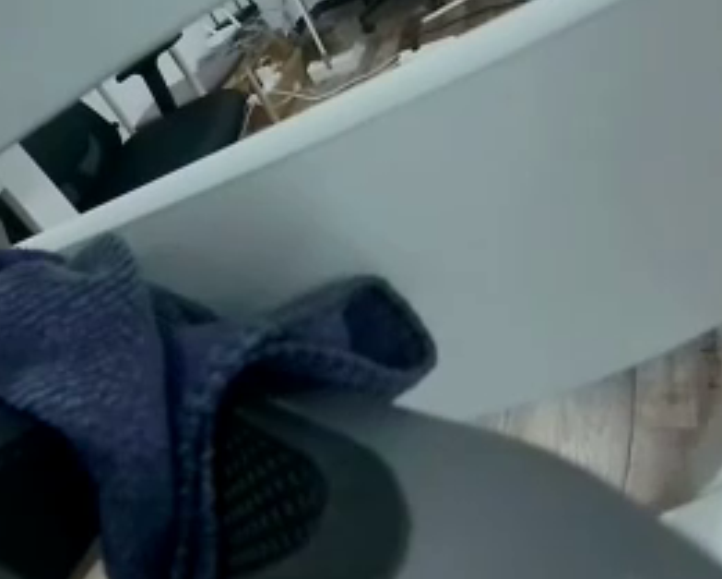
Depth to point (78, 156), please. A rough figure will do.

Roughly 924 mm.

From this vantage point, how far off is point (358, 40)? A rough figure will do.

Roughly 1799 mm.

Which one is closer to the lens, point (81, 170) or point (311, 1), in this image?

Point (81, 170).

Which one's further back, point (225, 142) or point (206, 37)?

Point (206, 37).

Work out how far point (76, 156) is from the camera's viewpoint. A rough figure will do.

Roughly 915 mm.

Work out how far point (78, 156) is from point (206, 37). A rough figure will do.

Roughly 1155 mm.

